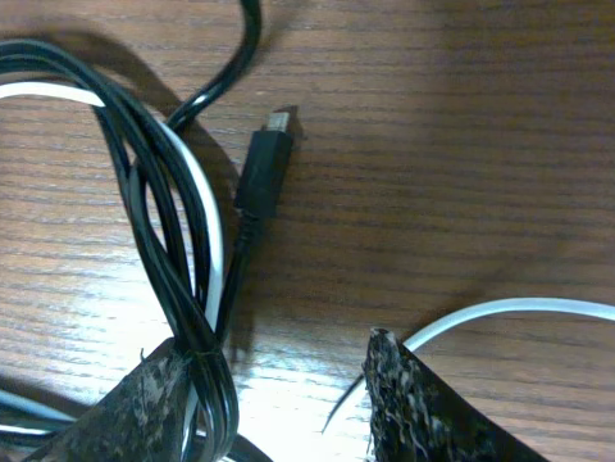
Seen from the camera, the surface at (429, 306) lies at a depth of 12 centimeters.
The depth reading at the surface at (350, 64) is 11 centimeters.
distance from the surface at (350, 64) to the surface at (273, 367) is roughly 9 centimeters
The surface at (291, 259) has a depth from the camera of 12 centimeters.
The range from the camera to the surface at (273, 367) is 12 centimeters.
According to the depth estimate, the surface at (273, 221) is 12 centimeters from the camera.
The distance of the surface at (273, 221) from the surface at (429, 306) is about 5 centimeters.
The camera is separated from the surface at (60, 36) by 11 centimeters.
